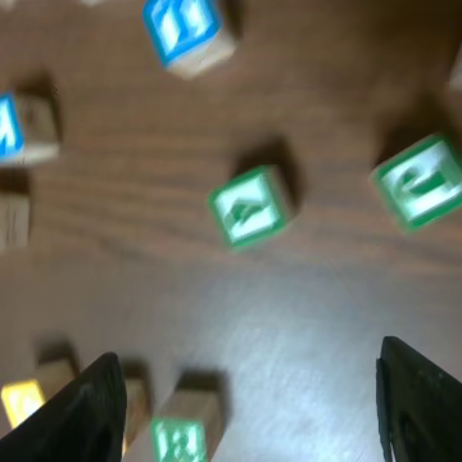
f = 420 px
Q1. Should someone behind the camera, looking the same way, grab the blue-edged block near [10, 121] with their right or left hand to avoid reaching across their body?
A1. Left

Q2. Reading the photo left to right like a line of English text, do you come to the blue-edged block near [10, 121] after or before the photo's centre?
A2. Before

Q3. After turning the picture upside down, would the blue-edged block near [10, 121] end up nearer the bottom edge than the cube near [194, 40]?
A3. No

